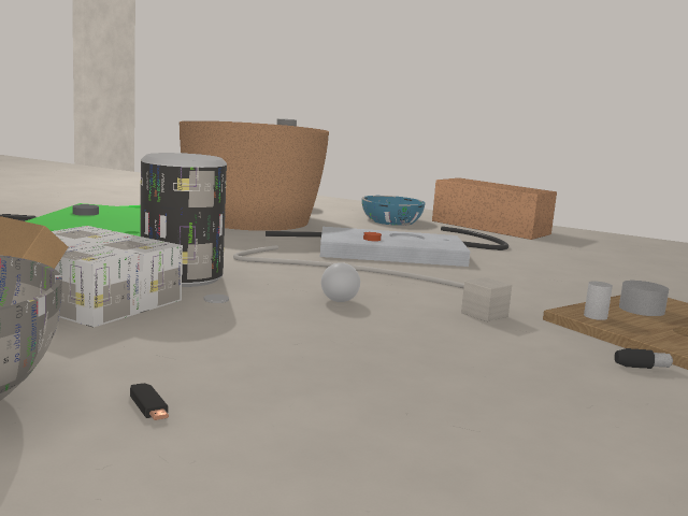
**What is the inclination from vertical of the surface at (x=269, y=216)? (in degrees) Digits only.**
14

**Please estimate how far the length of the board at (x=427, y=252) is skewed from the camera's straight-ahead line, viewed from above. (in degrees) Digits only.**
89

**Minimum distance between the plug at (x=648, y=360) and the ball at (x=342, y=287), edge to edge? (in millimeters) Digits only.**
209

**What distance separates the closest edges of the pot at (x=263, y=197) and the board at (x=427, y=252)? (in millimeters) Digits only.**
65

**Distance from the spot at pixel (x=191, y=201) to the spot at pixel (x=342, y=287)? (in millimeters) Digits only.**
147

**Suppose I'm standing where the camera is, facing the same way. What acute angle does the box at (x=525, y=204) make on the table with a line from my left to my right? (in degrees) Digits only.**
38

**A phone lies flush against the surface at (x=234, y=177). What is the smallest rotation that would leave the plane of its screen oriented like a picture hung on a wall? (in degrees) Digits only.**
10

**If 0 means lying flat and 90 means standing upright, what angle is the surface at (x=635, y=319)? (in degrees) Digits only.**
1

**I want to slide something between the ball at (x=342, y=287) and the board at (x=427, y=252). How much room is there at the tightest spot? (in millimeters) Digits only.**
151

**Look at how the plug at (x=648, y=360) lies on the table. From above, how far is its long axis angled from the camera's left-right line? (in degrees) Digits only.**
1

